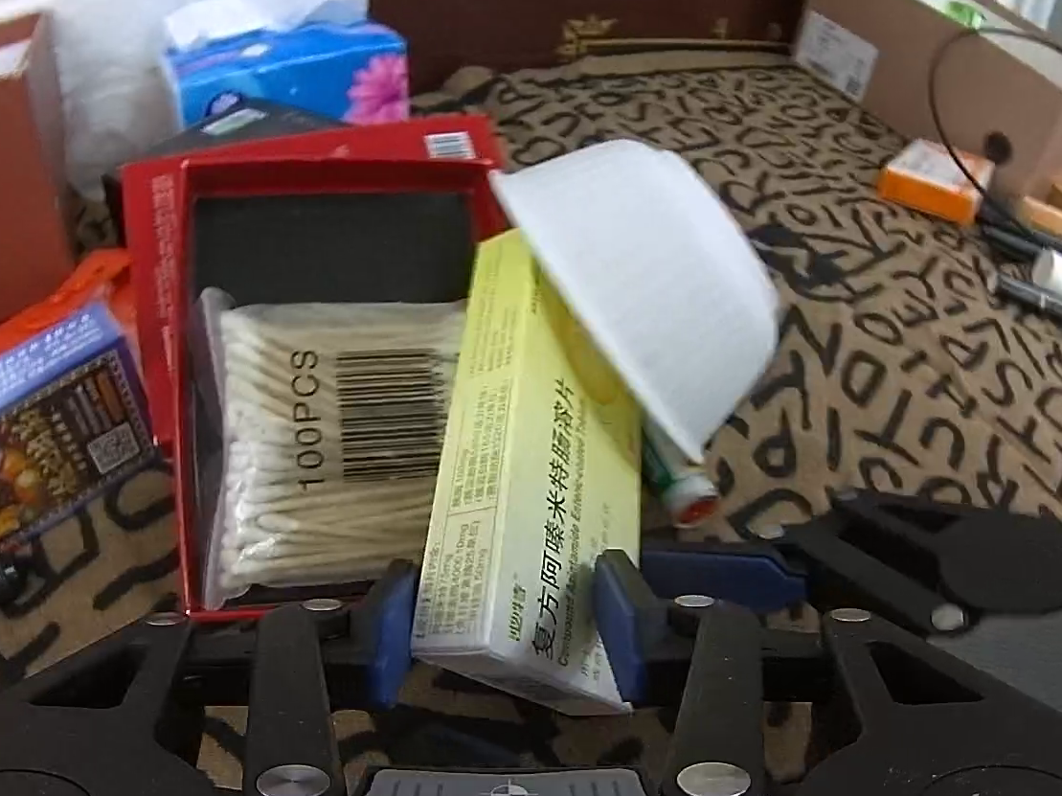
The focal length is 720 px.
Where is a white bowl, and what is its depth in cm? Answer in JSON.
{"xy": [636, 242], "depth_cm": 18.5}
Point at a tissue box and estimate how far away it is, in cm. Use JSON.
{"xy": [349, 74], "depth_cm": 36.0}
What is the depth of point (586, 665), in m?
0.146
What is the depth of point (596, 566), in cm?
14.9
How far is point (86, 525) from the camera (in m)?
0.198
